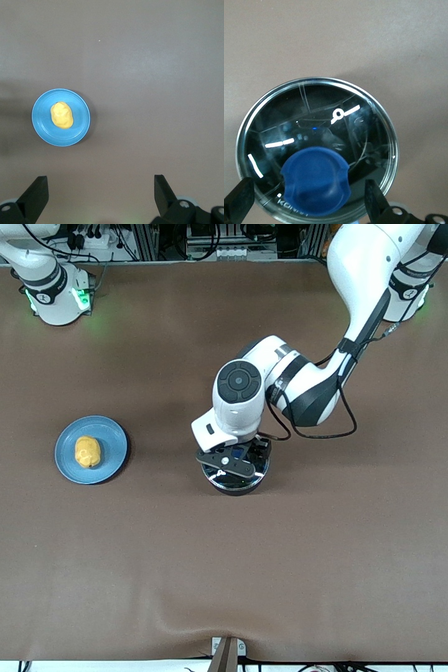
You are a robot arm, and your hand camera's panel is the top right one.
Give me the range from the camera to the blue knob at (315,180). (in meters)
0.153
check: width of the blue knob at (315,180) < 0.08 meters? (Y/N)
Y
